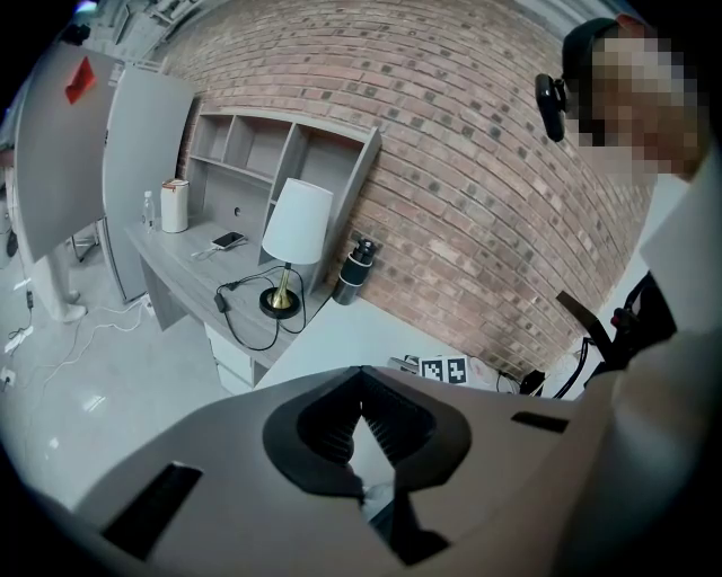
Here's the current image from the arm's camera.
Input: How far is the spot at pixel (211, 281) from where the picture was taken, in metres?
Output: around 0.469 metres
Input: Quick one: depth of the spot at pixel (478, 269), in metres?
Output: around 0.570 metres
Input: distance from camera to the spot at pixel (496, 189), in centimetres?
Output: around 44.7 centimetres
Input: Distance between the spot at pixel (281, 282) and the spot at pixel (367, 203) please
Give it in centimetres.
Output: around 40.5 centimetres
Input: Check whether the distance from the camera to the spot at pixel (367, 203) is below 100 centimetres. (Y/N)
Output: Y
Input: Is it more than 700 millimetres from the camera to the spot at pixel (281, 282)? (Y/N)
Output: N
